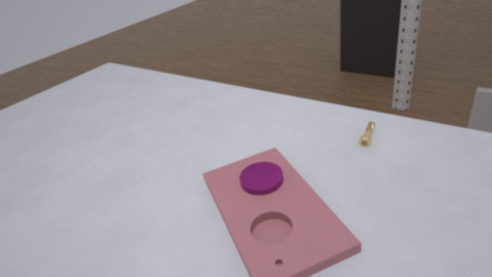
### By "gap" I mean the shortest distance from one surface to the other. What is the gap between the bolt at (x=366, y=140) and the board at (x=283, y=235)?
about 8 cm

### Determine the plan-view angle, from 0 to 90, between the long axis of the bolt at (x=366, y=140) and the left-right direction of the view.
about 62 degrees

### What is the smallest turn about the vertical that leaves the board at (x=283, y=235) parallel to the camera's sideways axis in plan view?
about 68 degrees

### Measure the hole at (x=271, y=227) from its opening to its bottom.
about 1 cm

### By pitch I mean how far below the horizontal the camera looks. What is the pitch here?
about 33 degrees

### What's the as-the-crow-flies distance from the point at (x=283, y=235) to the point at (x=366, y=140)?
about 15 cm

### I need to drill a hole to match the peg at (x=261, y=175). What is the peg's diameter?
about 4 cm

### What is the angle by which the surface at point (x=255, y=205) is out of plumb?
about 90 degrees

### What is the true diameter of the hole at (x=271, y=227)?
about 4 cm

